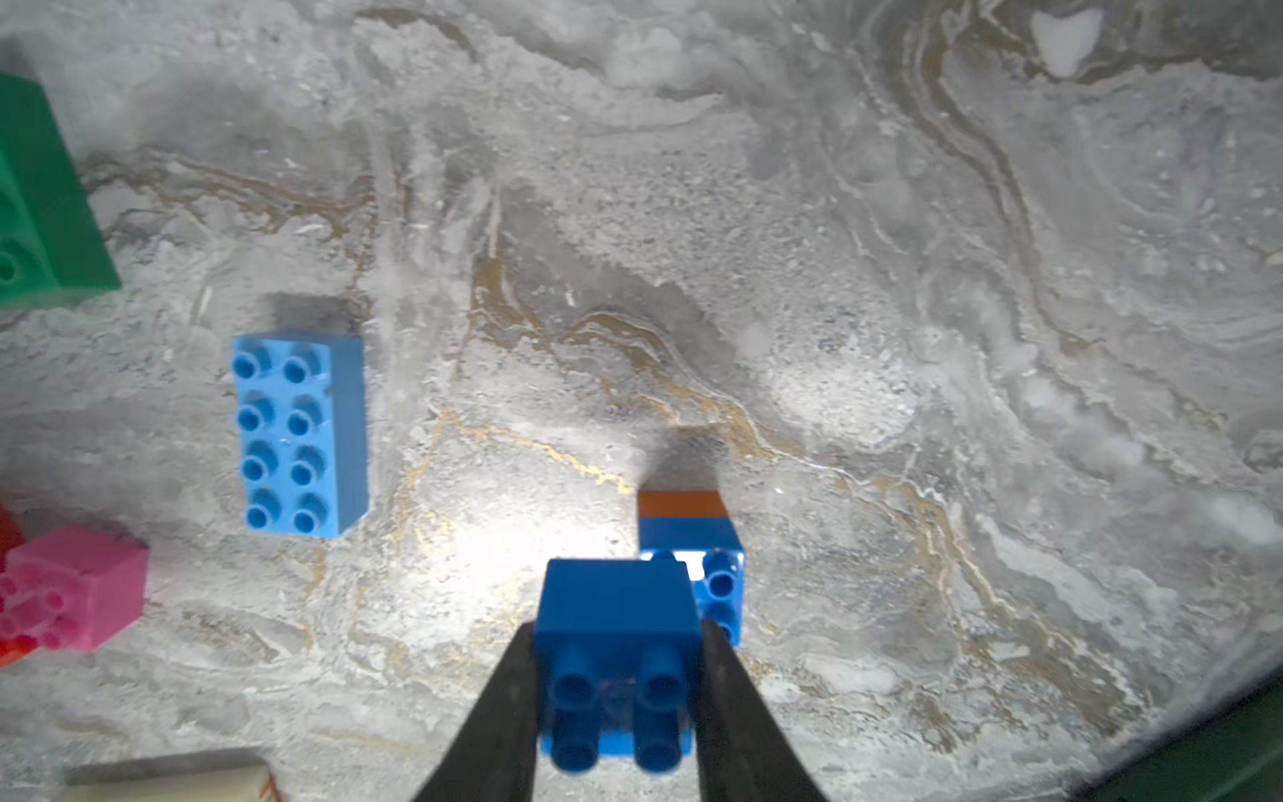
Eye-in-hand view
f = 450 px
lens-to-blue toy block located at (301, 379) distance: 144 mm
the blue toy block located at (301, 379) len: 64 mm
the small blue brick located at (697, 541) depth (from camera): 137 mm
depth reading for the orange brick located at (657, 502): 162 mm
